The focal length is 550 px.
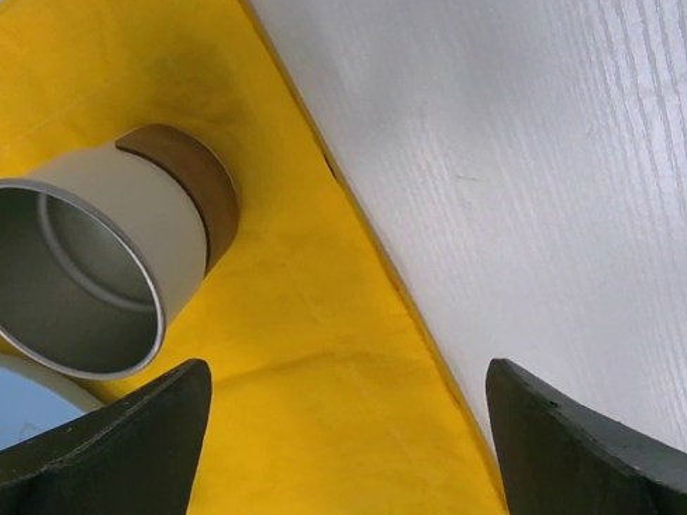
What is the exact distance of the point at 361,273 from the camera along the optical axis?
25.0cm

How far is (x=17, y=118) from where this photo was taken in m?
0.251

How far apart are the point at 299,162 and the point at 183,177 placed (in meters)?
0.047

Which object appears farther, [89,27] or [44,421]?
[44,421]

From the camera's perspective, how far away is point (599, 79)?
0.192m

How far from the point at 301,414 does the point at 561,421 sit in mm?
223

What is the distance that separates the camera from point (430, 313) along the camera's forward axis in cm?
25.5

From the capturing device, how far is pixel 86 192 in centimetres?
17.1

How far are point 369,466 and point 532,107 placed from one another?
0.214 metres

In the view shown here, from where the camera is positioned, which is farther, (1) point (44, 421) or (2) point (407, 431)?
(1) point (44, 421)

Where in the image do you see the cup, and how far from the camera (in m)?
(80,266), 0.238 m

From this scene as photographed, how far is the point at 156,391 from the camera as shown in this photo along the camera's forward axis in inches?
4.46

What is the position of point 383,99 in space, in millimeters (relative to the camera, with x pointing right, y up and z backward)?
(15, 60, -213)

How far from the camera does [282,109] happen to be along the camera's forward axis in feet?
0.728

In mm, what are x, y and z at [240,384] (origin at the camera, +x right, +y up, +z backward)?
(-57, -70, -302)

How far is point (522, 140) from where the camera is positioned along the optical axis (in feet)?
0.683

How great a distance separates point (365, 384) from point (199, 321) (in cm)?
9.2

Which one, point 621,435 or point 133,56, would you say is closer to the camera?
point 621,435
